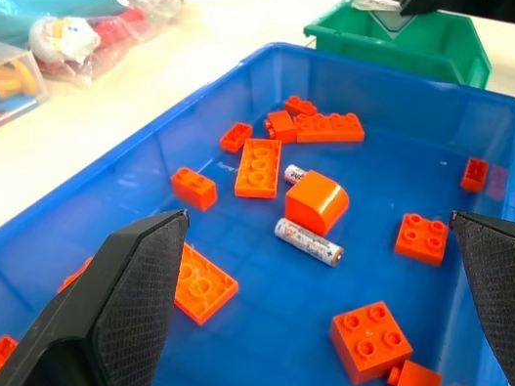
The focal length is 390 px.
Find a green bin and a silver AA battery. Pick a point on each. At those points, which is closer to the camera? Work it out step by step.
Green bin: at (438, 46), depth ≈ 39.1 cm
Silver AA battery: at (308, 241), depth ≈ 23.7 cm
Depths: 23.7 < 39.1
Answer: silver AA battery
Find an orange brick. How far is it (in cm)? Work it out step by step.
Pixel: (370, 344)
Opposite edges: (339, 355), (398, 326)
Apparent span = √((398 - 339)² + (355 - 326)²) = 66 px
Real span ≈ 3.2 cm
Distance from the camera = focal length × real span / apparent span = 390 × 3.2 / 66 = 18.9 cm
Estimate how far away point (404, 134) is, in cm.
33.5
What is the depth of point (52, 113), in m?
0.375
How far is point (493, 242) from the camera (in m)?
0.082
